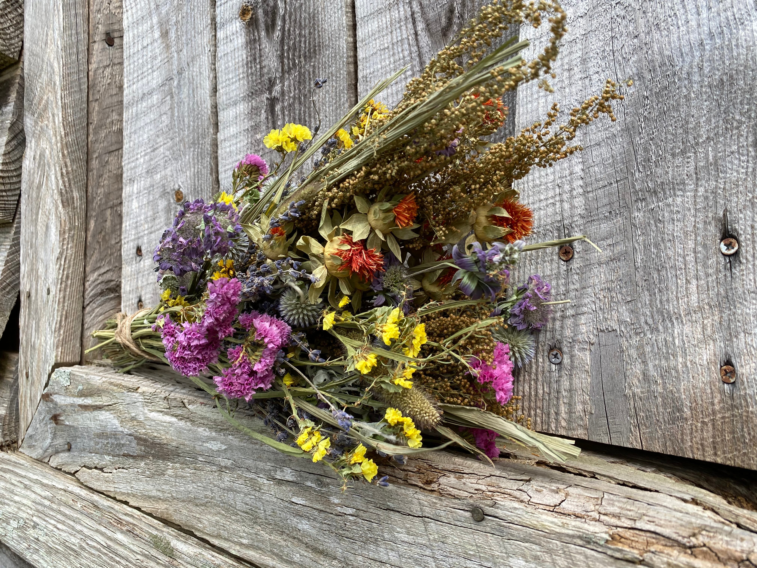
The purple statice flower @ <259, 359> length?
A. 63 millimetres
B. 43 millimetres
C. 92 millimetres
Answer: A. 63 millimetres
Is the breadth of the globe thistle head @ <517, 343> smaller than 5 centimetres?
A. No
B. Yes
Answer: B. Yes
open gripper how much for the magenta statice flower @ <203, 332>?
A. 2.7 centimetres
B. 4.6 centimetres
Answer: B. 4.6 centimetres
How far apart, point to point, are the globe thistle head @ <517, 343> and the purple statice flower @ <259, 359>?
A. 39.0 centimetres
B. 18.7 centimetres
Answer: B. 18.7 centimetres
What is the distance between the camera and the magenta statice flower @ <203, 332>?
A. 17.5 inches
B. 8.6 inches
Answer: A. 17.5 inches
